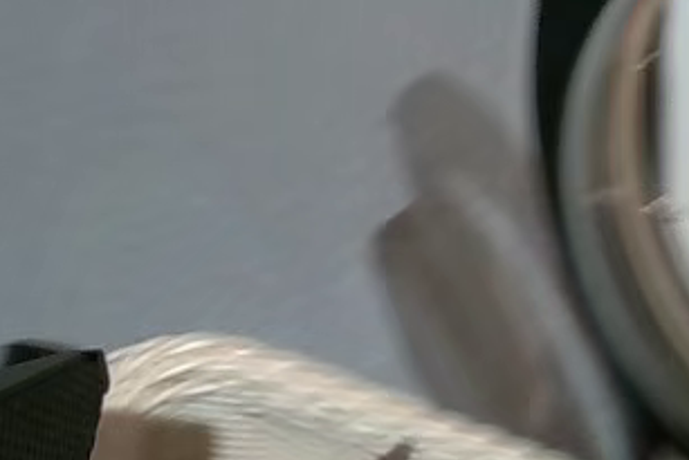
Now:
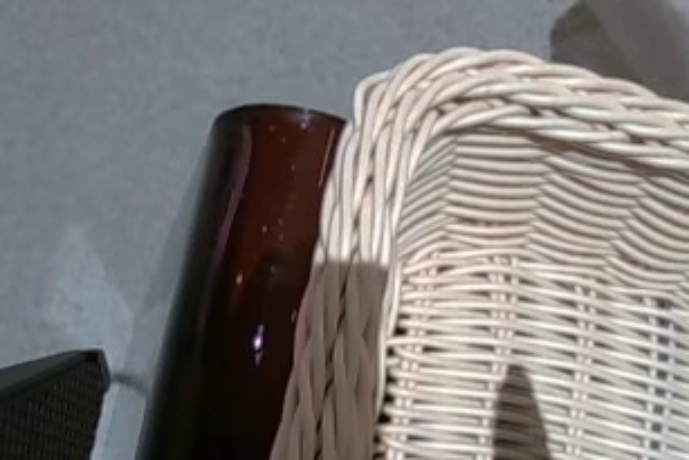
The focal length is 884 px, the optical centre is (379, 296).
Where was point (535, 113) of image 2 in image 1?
[248, 385]
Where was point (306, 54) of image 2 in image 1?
[143, 233]
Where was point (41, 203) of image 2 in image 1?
out of view
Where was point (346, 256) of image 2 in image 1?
out of view
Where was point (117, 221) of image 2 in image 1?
out of view
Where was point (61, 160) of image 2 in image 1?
out of view
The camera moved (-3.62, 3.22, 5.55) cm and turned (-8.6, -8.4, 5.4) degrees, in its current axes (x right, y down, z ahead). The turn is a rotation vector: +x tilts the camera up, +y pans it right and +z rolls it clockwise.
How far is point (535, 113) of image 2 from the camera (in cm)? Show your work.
Match in image 1: (248, 385)
Lens distortion: small
With the camera's turn undone = (248, 385) rotated by (8.6, 8.4, -5.4) degrees = (381, 257)
Parallax in x = 381 - 535 = -154 px
Pixels from centre = 381 - 379 = 2 px
Depth = (focal length * move right - pixels from centre * move ahead) / parallax = (884 * (-3.62) - 2 * 5.55) / (-154) = (-3200.08 - 11.1) / (-154) = -3211.18 / (-154) = 20.9 cm
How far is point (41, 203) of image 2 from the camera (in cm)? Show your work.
Match in image 1: out of view, so can't triangulate
Estimated depth ~ 54.9 cm
